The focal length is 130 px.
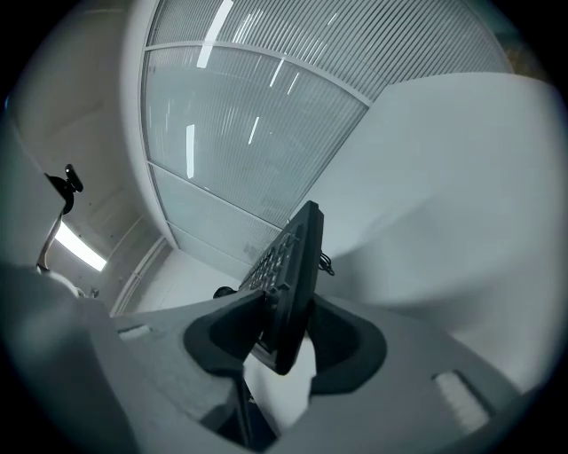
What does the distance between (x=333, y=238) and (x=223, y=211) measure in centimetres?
118.8

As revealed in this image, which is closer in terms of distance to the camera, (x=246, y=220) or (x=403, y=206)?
(x=403, y=206)

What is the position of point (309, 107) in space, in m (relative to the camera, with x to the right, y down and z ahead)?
(0.129, -0.601, 0.544)

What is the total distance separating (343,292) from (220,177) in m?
1.105

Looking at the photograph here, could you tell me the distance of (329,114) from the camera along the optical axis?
1.788 ft

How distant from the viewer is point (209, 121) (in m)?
0.678

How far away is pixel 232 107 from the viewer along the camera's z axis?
60.4 centimetres

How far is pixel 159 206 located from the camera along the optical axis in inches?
58.17

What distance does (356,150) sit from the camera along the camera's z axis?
43.0cm

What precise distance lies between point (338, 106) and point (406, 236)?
0.708 meters

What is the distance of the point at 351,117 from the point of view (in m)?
0.523

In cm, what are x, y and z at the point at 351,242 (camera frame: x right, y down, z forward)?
(14.1, 3.4, 25.9)

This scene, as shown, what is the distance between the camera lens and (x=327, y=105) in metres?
0.516

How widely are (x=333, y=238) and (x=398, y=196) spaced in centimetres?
18.5

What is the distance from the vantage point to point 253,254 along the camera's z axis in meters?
1.717

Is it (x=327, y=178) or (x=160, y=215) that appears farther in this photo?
(x=160, y=215)

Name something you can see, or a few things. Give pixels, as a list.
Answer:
- keyboard (293, 275)

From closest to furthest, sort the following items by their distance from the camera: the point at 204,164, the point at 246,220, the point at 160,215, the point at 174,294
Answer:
1. the point at 204,164
2. the point at 246,220
3. the point at 160,215
4. the point at 174,294
